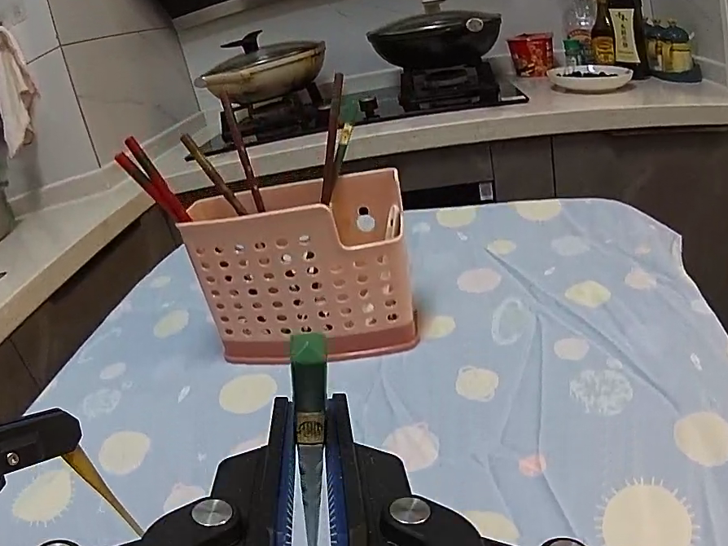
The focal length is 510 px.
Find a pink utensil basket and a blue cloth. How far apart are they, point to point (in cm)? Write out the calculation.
Pink utensil basket: pixel (284, 269), depth ≈ 41.3 cm
Blue cloth: pixel (574, 390), depth ≈ 34.0 cm
Difference across the image ≈ 23.9 cm
Depth difference = 41.3 - 34.0 = 7.3 cm
Straight-line distance = √(difference across the image² + depth difference²) = √(23.9² + 7.3²) = 25.0 cm
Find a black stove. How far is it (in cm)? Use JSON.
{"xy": [293, 115], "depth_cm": 117.2}
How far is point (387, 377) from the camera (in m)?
0.411
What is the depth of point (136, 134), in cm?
119.9
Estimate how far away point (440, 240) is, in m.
0.593
